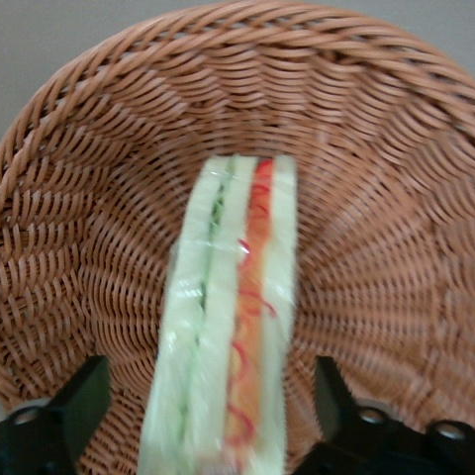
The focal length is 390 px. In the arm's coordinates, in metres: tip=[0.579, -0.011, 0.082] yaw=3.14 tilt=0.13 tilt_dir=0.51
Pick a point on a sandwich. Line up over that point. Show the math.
Sandwich: pixel (231, 328)
Going straight down, the gripper lands at: (214, 365)
Offset right in the image ≈ 0.010 m
Offset up in the image ≈ 0.027 m
Image right, in the arm's axes = (cos(yaw), sin(yaw)) = (cos(3.14), sin(3.14)) = (-1.000, 0.002)
Image up, in the arm's axes = (-sin(yaw), cos(yaw)) = (-0.002, -1.000)
Move = offset right × image right + offset up × image up = 0.010 × (-1.000, 0.002) + 0.027 × (-0.002, -1.000) = (-0.010, -0.027) m
Target = tip + move = (0.579, -0.011) + (-0.010, -0.027) = (0.569, -0.038) m
Length of the move = √((-0.010)² + (-0.027)²) = 0.029 m
Lined up to begin with (within 0.02 m)? 0.029 ≥ 0.02, so no
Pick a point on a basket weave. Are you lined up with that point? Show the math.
Basket weave: pixel (400, 227)
Going straight down, the gripper lands at: (214, 365)
Offset right in the image ≈ 0.093 m
Offset up in the image ≈ 0.048 m
Image right, in the arm's axes = (cos(yaw), sin(yaw)) = (cos(3.14), sin(3.14)) = (-1.000, 0.002)
Image up, in the arm's axes = (-sin(yaw), cos(yaw)) = (-0.002, -1.000)
Move = offset right × image right + offset up × image up = 0.093 × (-1.000, 0.002) + 0.048 × (-0.002, -1.000) = (-0.093, -0.048) m
Target = tip + move = (0.579, -0.011) + (-0.093, -0.048) = (0.486, -0.059) m
Length of the move = √((-0.093)² + (-0.048)²) = 0.105 m
Lined up (within 0.02 m)? 0.105 ≥ 0.02, so no
